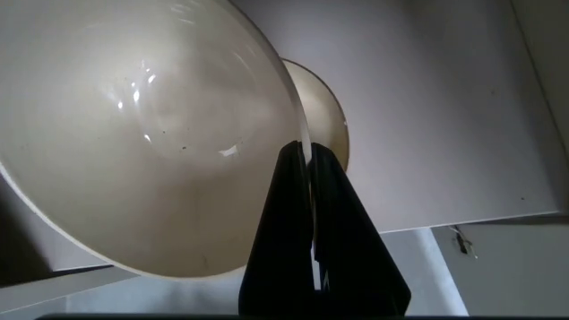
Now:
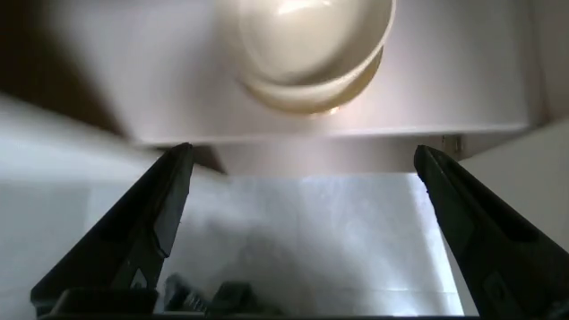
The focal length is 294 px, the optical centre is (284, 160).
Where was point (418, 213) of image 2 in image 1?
[430, 262]
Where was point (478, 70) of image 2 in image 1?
[473, 143]
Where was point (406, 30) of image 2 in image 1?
[368, 103]
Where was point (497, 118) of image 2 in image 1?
[511, 205]
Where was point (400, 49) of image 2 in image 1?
[364, 129]
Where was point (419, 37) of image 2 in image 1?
[388, 110]
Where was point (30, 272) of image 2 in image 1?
out of view
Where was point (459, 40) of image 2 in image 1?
[441, 108]
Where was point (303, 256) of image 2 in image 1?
out of view
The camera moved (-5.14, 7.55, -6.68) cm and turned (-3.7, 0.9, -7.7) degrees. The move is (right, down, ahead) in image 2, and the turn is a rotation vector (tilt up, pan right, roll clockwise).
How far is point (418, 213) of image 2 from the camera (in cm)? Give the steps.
Match in image 1: (430, 262)
Lens distortion: small
With the camera's turn undone = (430, 262) rotated by (3.7, -0.9, 7.7) degrees = (408, 258)
Disparity in y = 258 - 213 = 45 px
Pixels from centre = 258 - 160 = 98 px
Depth = (focal length * move down - pixels from centre * move ahead) / disparity = (294 * 7.55 - 98 * (-6.68)) / 45 = (2219.7 - (-654.64)) / 45 = 2874.34 / 45 = 63.9 cm
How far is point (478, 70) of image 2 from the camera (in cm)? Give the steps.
Match in image 1: (473, 143)
Lens distortion: small
With the camera's turn undone = (473, 143) rotated by (3.7, -0.9, 7.7) degrees = (469, 149)
Disparity in y = 149 - 70 = 79 px
Pixels from centre = 149 - 160 = -11 px
Depth = (focal length * move down - pixels from centre * move ahead) / disparity = (294 * 7.55 - (-11) * (-6.68)) / 79 = (2219.7 - 73.48) / 79 = 2146.22 / 79 = 27.2 cm
